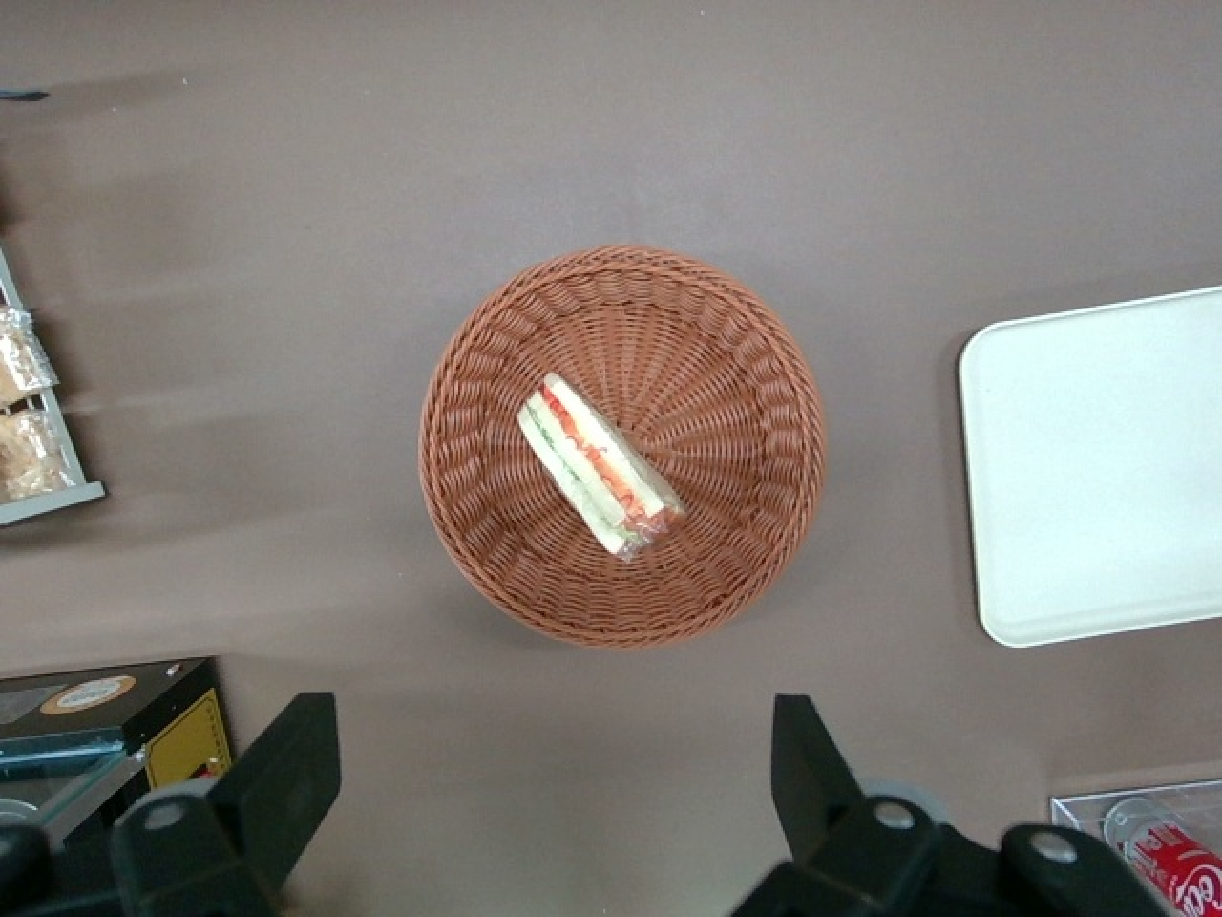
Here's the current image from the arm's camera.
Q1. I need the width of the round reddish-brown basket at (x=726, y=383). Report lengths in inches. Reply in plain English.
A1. Width-wise, the round reddish-brown basket at (x=726, y=383) comes in at 11.5 in.

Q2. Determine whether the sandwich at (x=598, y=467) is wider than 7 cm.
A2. no

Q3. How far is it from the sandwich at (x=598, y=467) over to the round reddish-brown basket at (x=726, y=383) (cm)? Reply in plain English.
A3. Measured in 3D, the distance from the sandwich at (x=598, y=467) to the round reddish-brown basket at (x=726, y=383) is 13.7 cm.

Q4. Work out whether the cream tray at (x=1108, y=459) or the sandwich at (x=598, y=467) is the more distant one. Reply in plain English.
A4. Out of the cream tray at (x=1108, y=459) and the sandwich at (x=598, y=467), the one further from the camera is the cream tray.

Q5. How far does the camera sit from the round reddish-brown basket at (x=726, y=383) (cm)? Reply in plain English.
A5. The round reddish-brown basket at (x=726, y=383) sits 56.6 cm from the camera.

